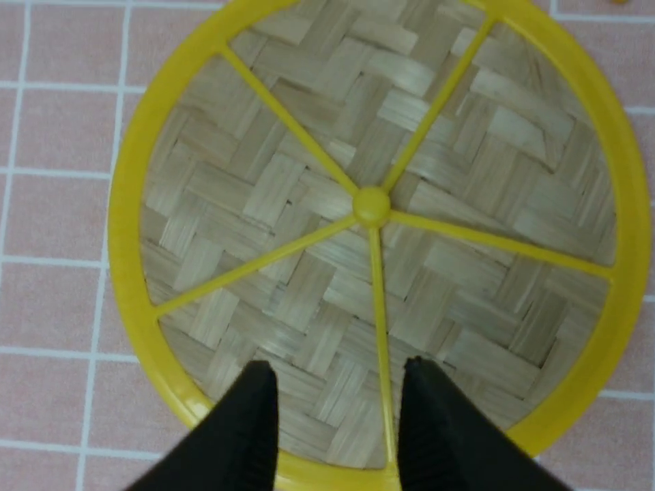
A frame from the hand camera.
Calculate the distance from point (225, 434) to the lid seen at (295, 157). The distance is about 0.181 meters.
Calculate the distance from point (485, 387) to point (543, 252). The distance is about 0.059 meters.
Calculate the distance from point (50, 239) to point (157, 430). The distance is about 0.098 meters.
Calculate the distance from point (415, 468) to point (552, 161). The distance is about 0.187 meters.
